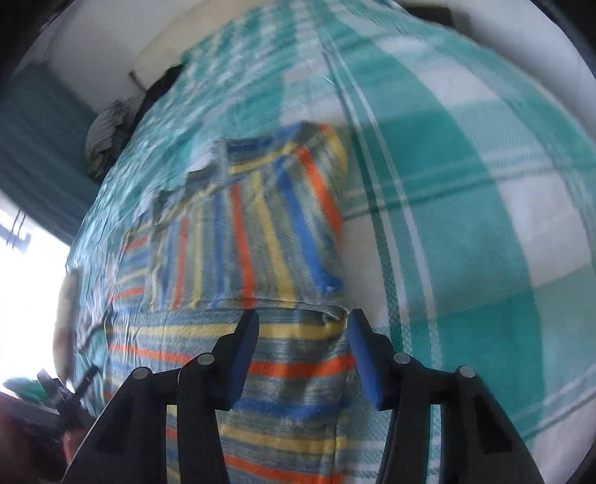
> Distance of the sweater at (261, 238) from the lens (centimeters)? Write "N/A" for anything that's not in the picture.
Approximately 16.3 cm.
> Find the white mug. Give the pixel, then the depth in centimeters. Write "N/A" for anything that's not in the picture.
N/A
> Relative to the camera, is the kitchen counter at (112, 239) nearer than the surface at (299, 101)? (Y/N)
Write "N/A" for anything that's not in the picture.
N/A
